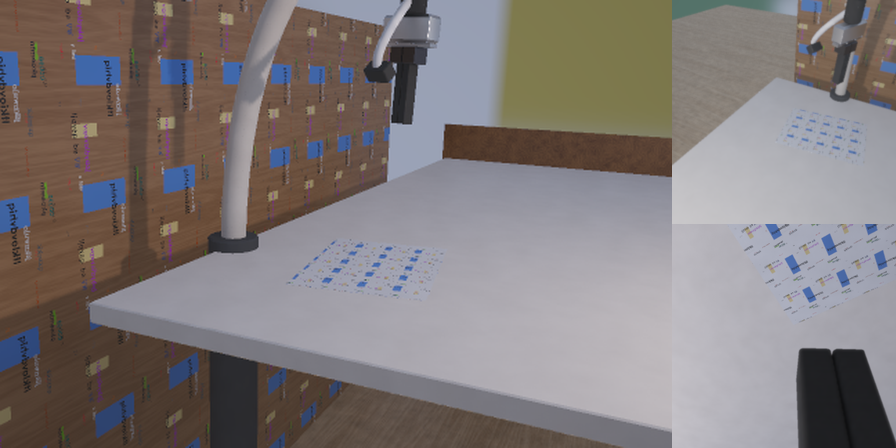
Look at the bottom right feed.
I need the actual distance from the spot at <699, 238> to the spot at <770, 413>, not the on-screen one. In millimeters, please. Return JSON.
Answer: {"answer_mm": 423}
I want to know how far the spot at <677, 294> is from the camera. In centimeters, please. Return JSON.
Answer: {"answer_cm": 33.9}
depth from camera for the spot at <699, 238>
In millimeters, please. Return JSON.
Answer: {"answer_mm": 287}
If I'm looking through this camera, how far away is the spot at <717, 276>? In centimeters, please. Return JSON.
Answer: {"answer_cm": 32.0}
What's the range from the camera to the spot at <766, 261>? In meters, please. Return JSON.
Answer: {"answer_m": 0.306}
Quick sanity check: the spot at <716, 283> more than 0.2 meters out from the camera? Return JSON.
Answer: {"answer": true}
